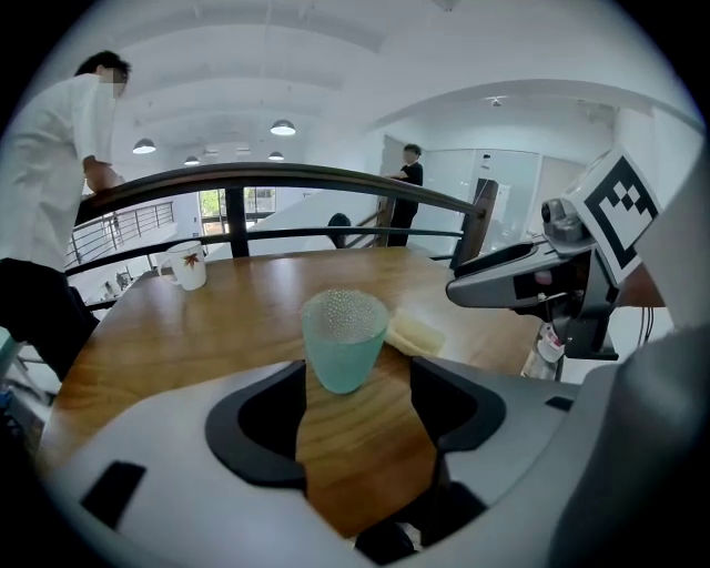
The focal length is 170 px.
Is the separation between the surface at x=274, y=184 and the camera under 0.2 m?
Nope
What's farther from the viewpoint: the surface at x=472, y=310 or the surface at x=428, y=161?
surface at x=428, y=161
Is the surface at x=401, y=317 or is the surface at x=453, y=139 the farther one from the camera?
surface at x=453, y=139
